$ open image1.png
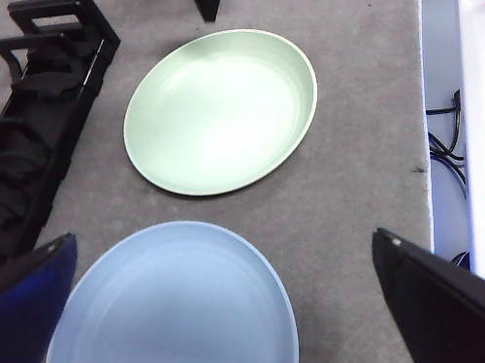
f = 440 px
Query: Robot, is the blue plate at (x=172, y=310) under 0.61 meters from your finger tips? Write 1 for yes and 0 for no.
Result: 1
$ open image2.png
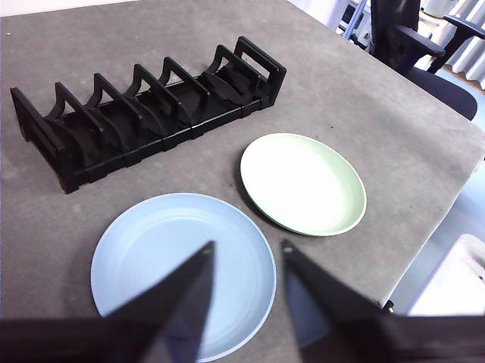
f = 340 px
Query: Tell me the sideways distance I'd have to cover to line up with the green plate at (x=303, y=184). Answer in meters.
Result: right 0.087 meters
